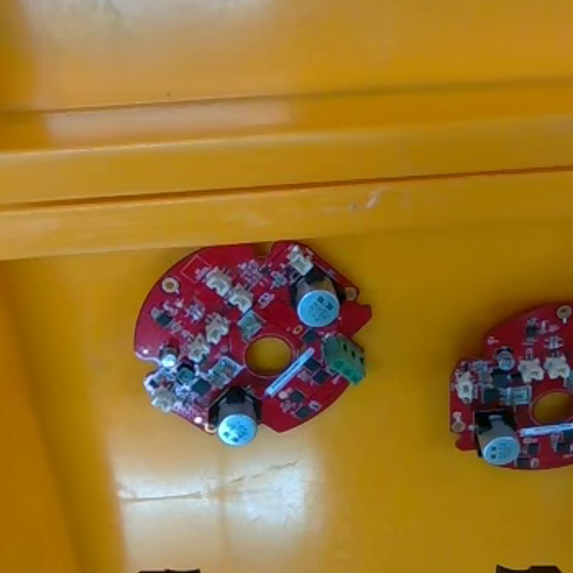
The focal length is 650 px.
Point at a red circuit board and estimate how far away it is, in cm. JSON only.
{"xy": [181, 312], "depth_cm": 25.1}
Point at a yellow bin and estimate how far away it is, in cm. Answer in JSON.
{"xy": [463, 55], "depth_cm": 23.6}
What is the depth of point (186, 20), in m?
0.23
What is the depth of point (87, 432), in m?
0.28
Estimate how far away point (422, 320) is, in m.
0.27
